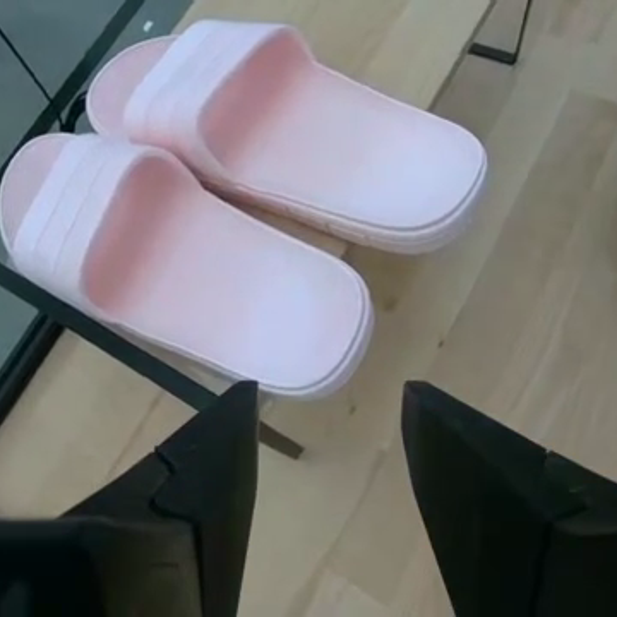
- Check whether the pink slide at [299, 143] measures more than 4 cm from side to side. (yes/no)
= yes
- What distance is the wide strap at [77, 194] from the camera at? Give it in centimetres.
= 28.8
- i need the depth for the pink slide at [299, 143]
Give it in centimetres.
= 30.0
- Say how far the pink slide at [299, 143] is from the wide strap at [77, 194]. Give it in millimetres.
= 120
